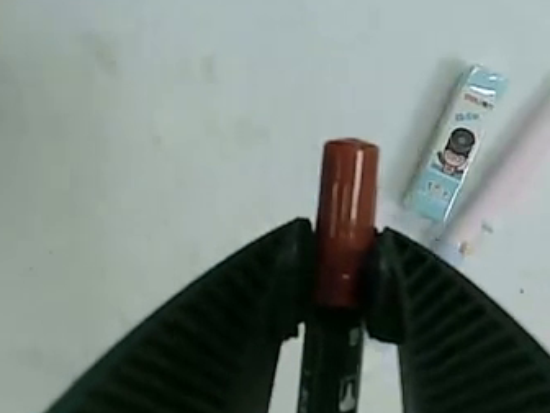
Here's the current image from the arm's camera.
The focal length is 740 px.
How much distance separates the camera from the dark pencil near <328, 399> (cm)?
Around 13.4 cm.

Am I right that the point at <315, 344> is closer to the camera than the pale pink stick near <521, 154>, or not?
Yes.

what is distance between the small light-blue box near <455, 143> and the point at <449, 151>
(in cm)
Roughly 0.4 cm in a straight line.

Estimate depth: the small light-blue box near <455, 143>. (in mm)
Maybe 277 mm.

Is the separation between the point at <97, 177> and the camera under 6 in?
No.

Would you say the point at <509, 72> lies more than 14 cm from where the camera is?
Yes.

